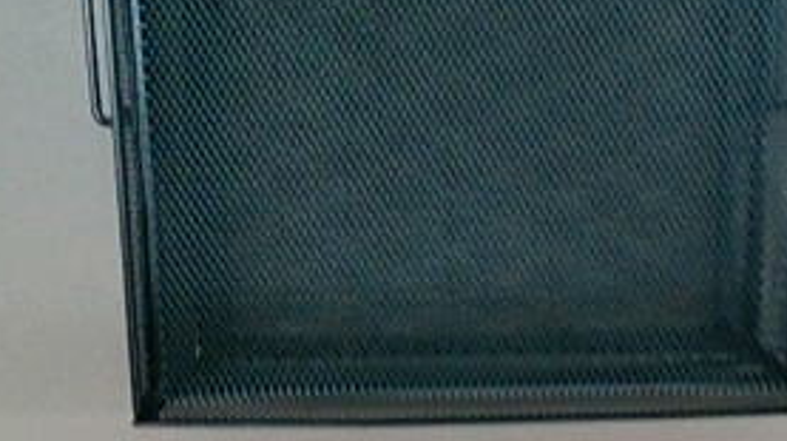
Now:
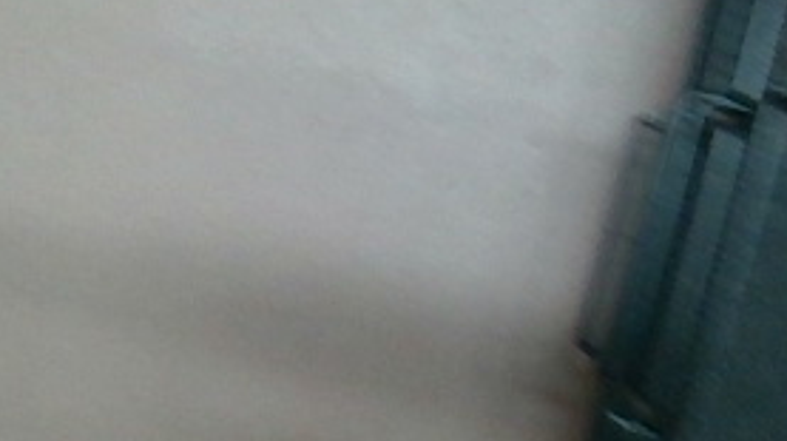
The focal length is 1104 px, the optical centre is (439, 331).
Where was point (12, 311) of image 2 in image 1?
out of view
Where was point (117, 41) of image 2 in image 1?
out of view
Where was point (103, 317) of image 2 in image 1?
out of view
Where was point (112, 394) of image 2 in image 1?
out of view
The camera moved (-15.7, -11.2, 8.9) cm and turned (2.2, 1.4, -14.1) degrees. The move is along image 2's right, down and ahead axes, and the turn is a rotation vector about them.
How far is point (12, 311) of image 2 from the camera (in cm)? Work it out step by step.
Same point in image 1: out of view, so can't triangulate
Estimated depth ~ 42.9 cm
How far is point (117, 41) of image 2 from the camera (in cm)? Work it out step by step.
Same point in image 1: out of view, so can't triangulate
Estimated depth ~ 41.5 cm
